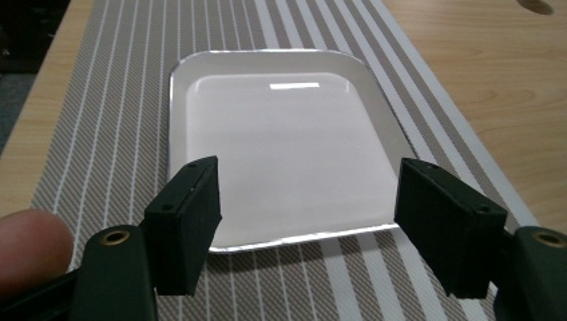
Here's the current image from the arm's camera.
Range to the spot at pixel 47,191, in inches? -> Roughly 6.3in.
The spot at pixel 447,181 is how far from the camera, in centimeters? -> Roughly 8.2cm.
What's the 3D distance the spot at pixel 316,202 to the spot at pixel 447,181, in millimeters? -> Roughly 100mm.
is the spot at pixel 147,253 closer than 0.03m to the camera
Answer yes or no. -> No.
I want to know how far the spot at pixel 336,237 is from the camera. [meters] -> Roughly 0.165m.
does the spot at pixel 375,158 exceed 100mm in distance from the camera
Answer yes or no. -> Yes.
